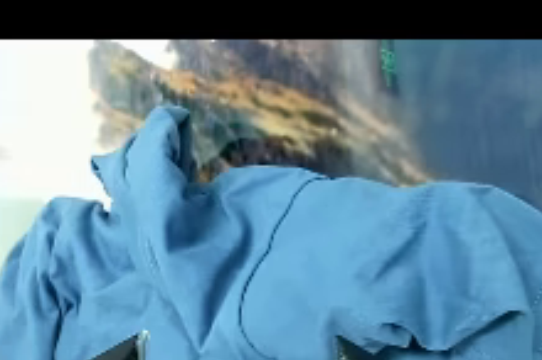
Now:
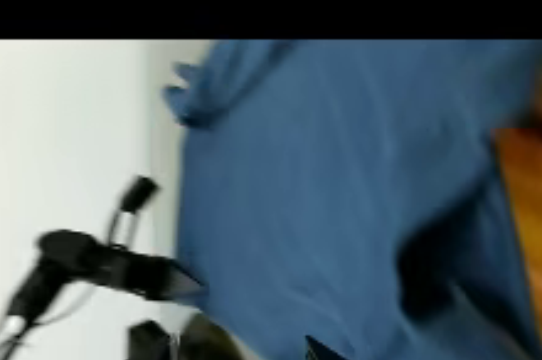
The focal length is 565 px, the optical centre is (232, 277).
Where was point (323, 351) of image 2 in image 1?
on the gripper
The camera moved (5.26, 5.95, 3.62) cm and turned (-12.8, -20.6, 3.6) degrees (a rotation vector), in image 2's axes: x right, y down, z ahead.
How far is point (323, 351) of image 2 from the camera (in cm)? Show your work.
In image 1: it moves with the camera, so can't triangulate
Depth by eye: about 15.5 cm
